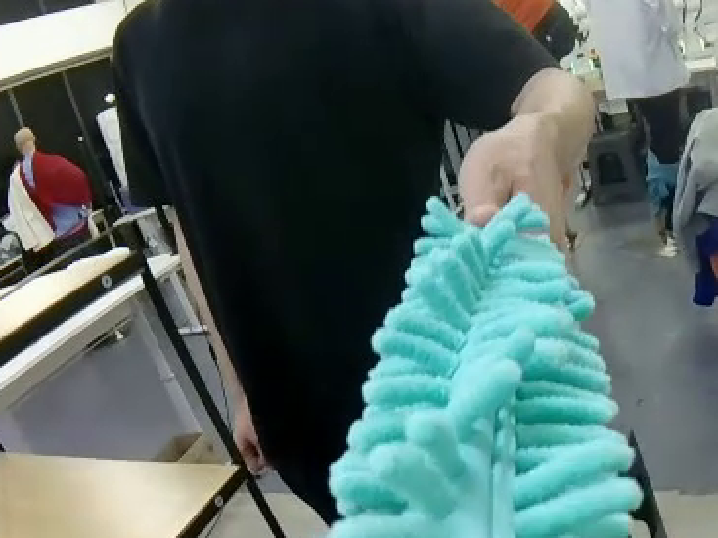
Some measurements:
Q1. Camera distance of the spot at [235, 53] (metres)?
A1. 0.693 metres

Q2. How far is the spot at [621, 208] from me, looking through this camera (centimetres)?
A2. 388.4 centimetres

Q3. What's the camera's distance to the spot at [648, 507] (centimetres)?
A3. 144.2 centimetres

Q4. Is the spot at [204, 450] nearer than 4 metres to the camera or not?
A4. yes

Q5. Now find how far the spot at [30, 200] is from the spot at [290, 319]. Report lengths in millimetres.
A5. 5201 millimetres

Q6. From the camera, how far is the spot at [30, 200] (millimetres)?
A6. 5248 millimetres

